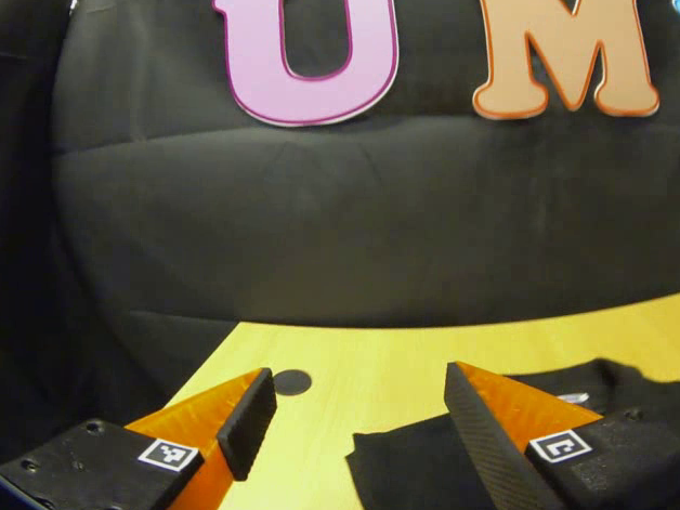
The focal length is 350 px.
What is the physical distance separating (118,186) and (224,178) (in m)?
0.215

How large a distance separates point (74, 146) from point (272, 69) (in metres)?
0.430

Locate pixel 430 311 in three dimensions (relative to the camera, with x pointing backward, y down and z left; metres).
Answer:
(-0.491, 0.097, -0.132)

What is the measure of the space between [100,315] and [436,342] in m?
0.672

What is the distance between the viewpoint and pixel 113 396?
60.7cm

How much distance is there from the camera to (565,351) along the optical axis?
14.36 inches

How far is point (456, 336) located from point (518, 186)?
0.807ft

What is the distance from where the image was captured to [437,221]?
43.4 centimetres

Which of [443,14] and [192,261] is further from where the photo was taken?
[192,261]

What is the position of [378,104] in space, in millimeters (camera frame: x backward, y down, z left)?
(-387, -212, -47)

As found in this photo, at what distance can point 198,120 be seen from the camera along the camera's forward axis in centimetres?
43.6

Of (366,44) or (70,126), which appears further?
(70,126)

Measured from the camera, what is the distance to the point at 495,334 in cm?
44.3

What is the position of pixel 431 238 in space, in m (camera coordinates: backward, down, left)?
(-0.445, -0.023, -0.122)

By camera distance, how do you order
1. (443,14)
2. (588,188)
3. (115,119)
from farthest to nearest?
(115,119) → (588,188) → (443,14)

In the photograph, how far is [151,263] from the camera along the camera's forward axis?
0.527 m

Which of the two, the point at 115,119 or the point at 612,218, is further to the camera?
the point at 115,119

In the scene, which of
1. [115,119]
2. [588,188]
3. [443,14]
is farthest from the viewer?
[115,119]

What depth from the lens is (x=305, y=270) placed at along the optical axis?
1.609 feet

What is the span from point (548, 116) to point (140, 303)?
0.748 m

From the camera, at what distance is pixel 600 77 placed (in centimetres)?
30.6

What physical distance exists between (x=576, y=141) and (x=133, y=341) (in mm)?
885

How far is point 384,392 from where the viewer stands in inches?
14.14
